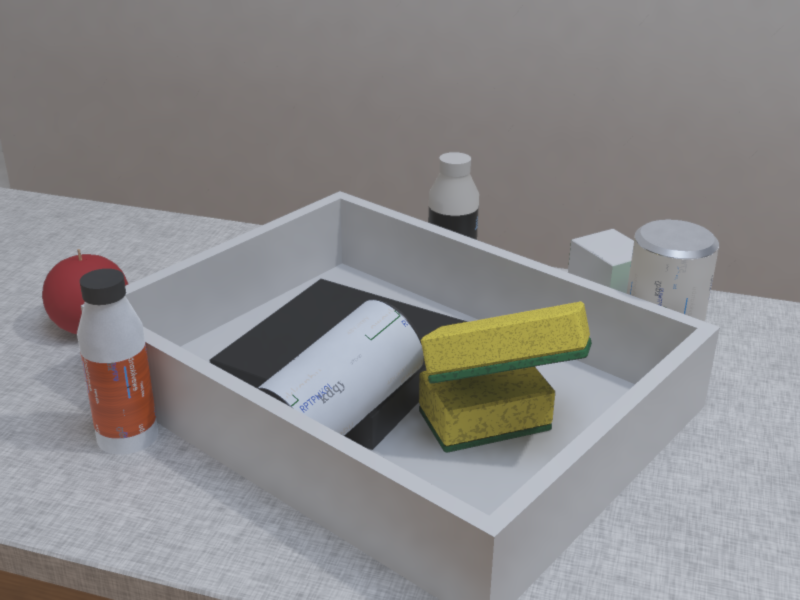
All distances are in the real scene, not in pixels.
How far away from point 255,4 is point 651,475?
2.890ft

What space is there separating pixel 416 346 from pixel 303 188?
742 millimetres

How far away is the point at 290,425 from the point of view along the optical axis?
644 millimetres

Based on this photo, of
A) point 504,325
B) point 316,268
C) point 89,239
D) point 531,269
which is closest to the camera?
point 504,325

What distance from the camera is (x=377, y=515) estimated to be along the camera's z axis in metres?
0.62

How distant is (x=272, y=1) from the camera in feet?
4.27

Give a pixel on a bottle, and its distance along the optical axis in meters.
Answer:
(115, 365), 0.693 meters

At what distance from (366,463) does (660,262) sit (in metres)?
0.30

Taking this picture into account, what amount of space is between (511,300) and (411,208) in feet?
1.79

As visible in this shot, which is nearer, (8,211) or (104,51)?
(8,211)

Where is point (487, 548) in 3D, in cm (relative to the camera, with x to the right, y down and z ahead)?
(5.0, 14.2, 56.0)

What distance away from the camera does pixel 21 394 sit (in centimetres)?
79.8

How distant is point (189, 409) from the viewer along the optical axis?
72.4 cm

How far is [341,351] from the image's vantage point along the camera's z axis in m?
0.70

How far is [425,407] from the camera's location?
75.7 centimetres

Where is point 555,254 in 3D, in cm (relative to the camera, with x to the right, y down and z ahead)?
(21.6, -6.3, 135.6)

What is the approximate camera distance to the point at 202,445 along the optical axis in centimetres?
73.2

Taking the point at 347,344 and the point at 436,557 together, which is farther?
the point at 347,344
